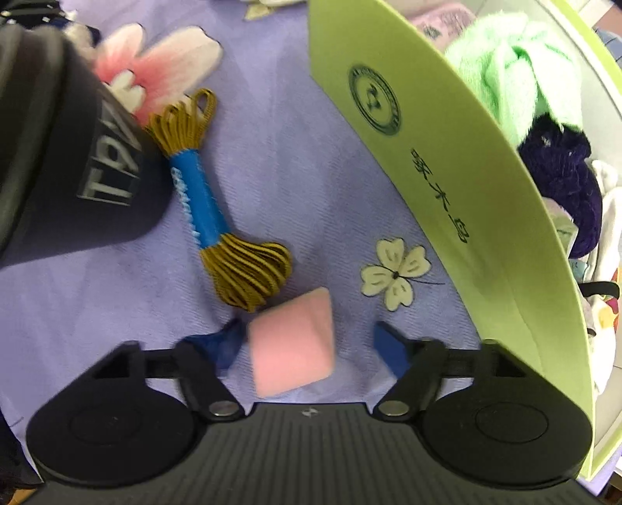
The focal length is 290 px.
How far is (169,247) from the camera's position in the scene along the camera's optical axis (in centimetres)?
12.2

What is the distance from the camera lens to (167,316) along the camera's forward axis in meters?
0.122

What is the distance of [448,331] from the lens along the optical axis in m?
0.127

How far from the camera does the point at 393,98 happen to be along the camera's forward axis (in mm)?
81

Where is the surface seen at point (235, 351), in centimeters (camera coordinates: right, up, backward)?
(-3.2, -4.0, -11.3)

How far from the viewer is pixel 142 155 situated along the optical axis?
3.77 inches

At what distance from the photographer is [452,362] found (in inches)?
3.05

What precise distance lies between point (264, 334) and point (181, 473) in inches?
3.40

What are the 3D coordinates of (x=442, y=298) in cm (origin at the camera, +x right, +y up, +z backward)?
(6.2, -2.1, -12.7)

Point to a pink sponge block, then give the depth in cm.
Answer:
(294, 346), 12.3 cm

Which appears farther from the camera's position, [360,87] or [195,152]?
[195,152]

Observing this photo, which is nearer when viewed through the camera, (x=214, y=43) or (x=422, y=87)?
(x=422, y=87)

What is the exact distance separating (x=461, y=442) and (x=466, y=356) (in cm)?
4.1

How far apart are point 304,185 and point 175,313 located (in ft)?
0.273

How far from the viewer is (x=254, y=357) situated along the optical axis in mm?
121

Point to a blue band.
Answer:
(199, 199)

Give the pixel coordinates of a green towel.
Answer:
[517,78]

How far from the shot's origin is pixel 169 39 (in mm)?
117

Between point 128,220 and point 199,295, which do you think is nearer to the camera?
point 128,220

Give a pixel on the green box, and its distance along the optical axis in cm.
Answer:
(447, 175), 8.4 cm

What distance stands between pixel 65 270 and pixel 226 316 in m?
0.100
